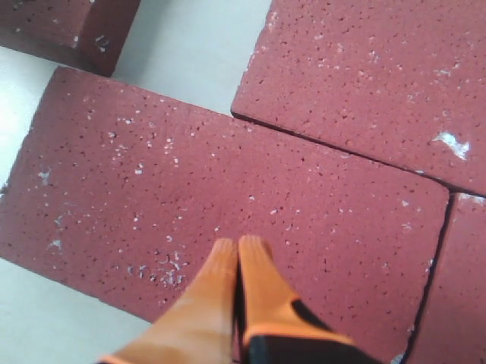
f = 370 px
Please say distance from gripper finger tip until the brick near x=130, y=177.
11 centimetres.
